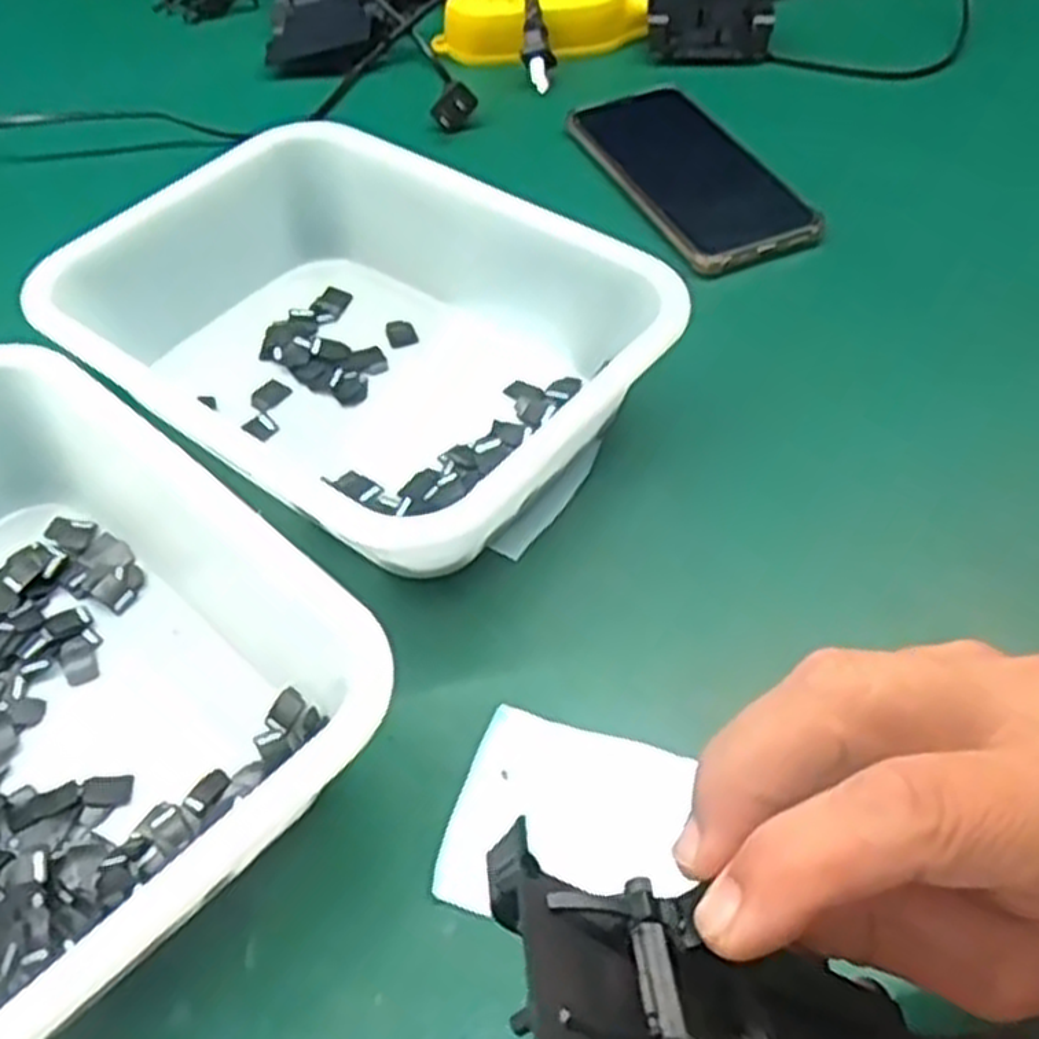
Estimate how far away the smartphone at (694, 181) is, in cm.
56.6
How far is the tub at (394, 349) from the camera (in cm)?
44.9
